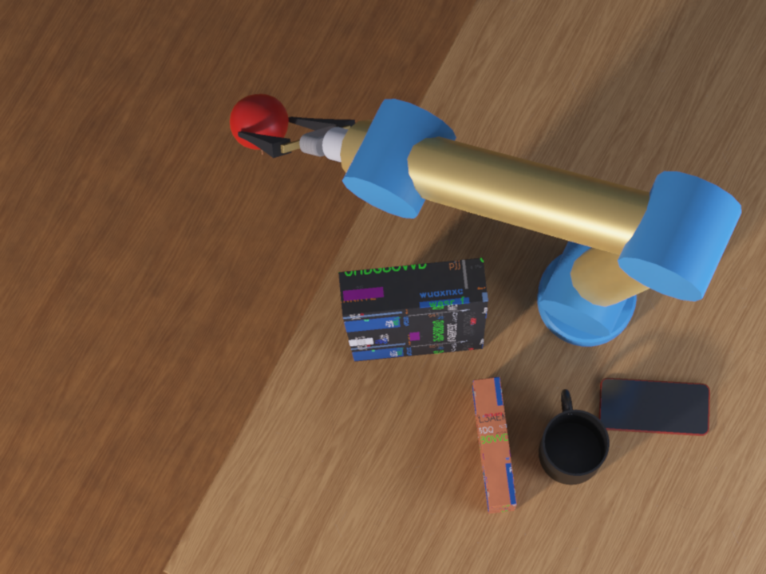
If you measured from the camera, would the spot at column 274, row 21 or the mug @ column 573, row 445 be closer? the mug @ column 573, row 445
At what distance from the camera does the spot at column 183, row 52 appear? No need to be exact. around 3.5m
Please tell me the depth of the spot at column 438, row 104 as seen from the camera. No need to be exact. around 2.5m
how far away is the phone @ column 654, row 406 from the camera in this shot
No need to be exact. around 2.4m
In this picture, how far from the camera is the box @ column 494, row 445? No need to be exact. around 2.3m
